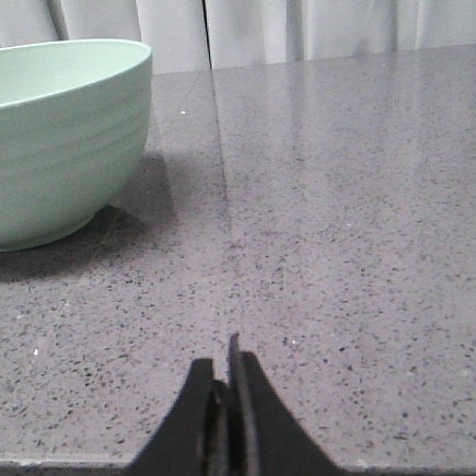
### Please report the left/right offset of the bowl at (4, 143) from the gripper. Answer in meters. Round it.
left 0.10

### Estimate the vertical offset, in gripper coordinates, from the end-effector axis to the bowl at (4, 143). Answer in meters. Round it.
up 0.03

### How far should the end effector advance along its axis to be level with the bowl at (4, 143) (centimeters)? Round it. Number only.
15

